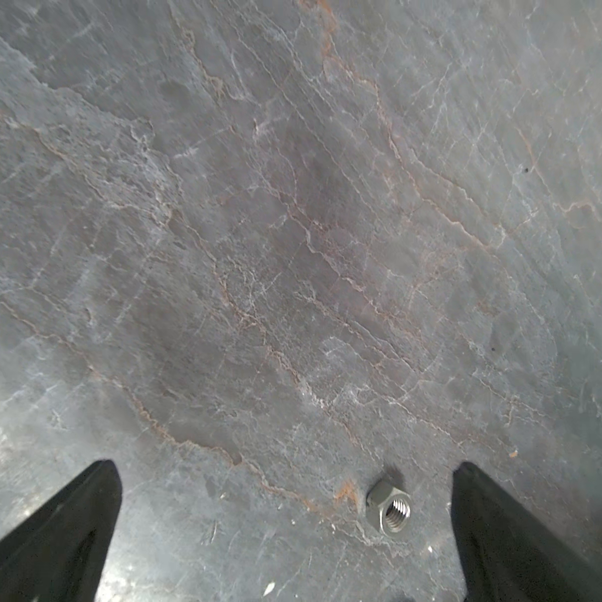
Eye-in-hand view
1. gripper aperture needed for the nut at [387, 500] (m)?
0.028 metres
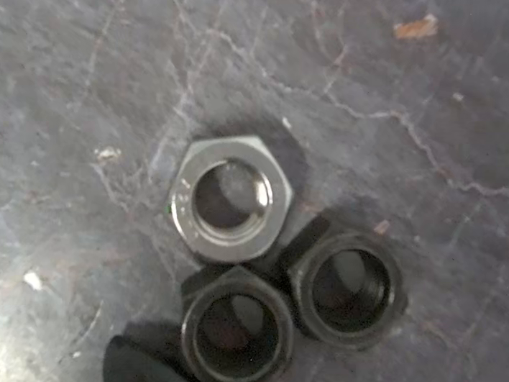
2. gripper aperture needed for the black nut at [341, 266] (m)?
0.020 metres
